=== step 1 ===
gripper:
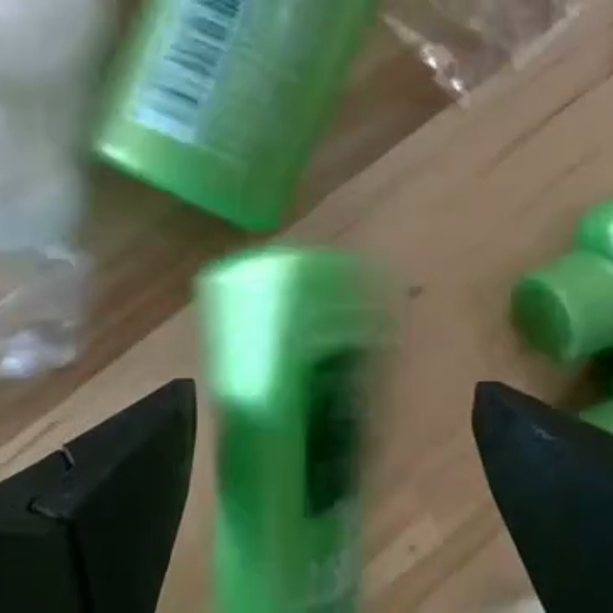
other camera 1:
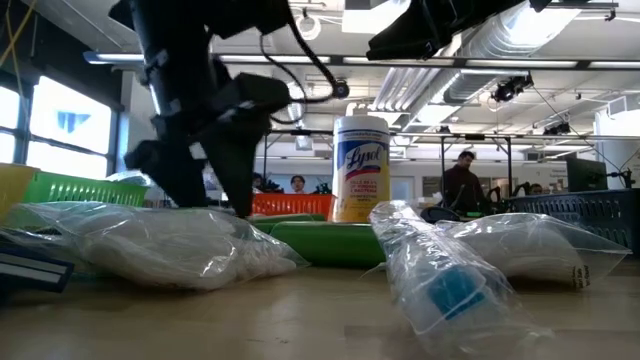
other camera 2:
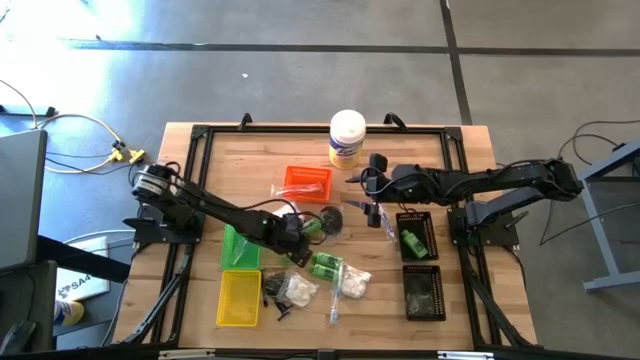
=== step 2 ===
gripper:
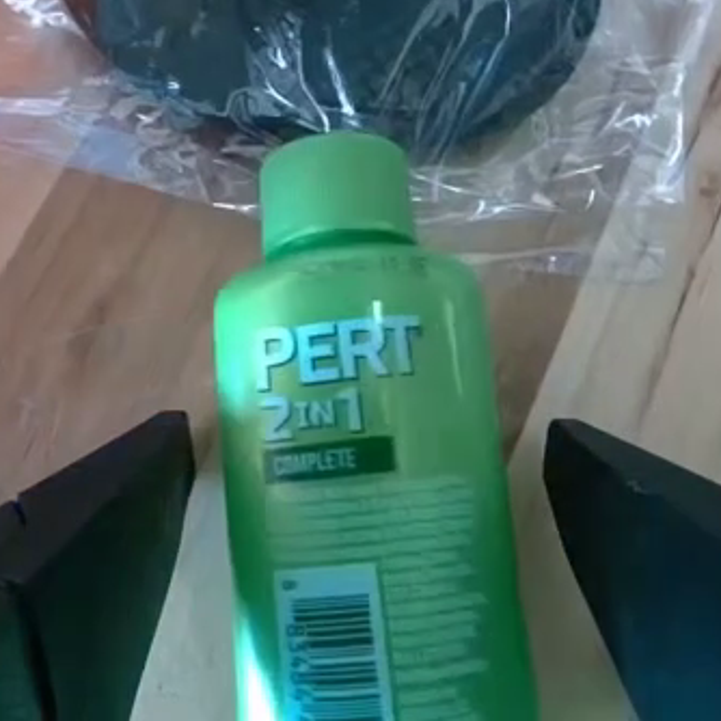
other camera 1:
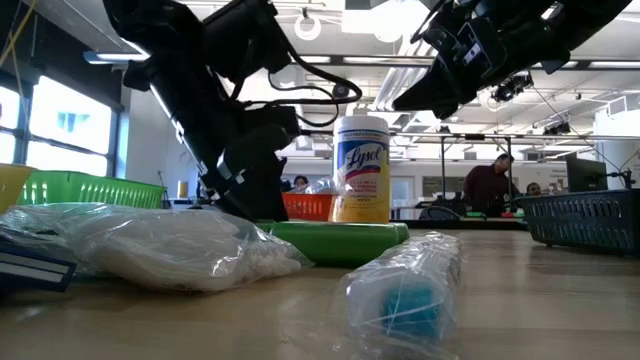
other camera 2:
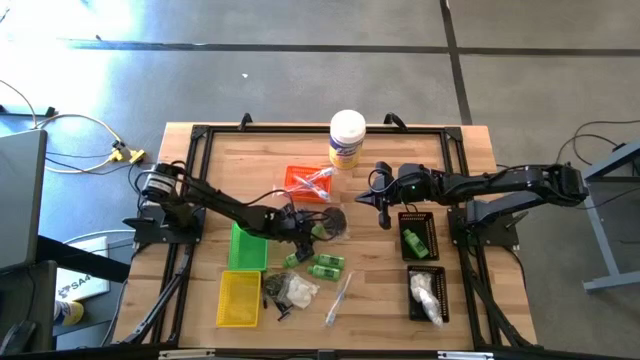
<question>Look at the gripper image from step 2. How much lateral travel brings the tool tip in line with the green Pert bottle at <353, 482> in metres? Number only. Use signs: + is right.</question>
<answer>-0.004</answer>
